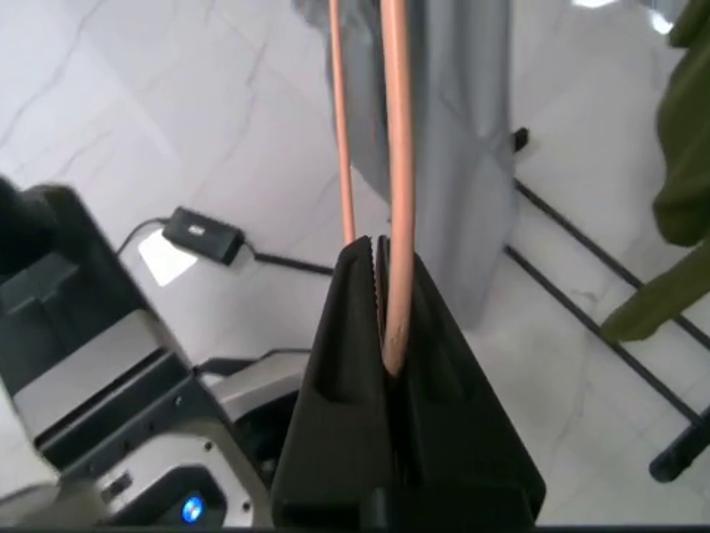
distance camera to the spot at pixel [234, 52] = 1.53 meters
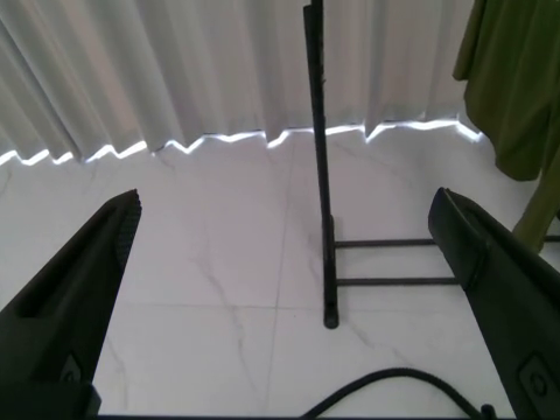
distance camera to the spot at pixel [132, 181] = 1.61 meters
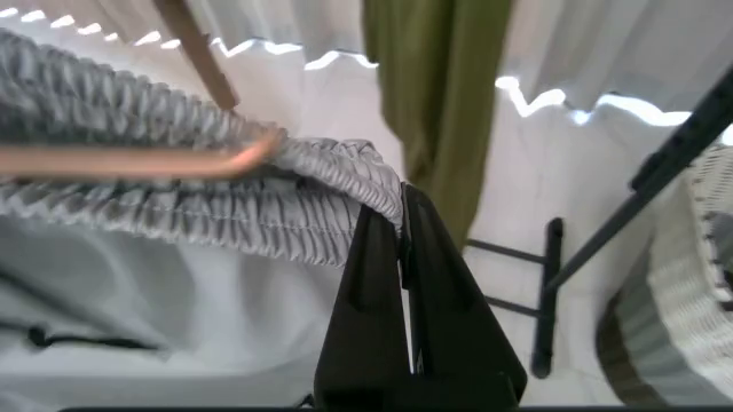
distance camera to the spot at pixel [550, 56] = 1.12 meters
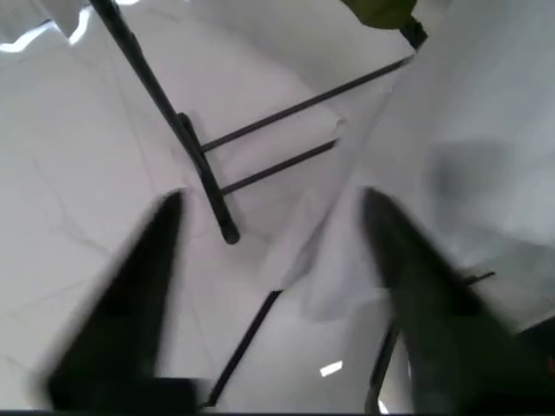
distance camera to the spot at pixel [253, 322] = 0.91 meters
